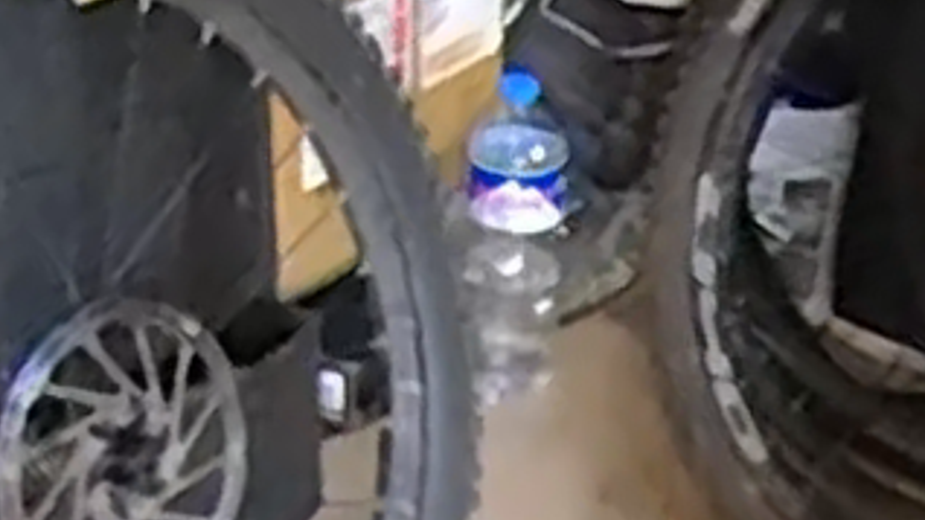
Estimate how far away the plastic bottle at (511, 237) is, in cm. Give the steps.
Opposite edges: (515, 69), (500, 405)
True size ≈ 29.7 cm
Apparent size = sqrt((515 - 500)^2 + (405 - 69)^2) = 336 px
Focal length ≈ 1840 px
Depth = focal length * true size / apparent size = 1840 * 29.7 / 336 = 162.6 cm
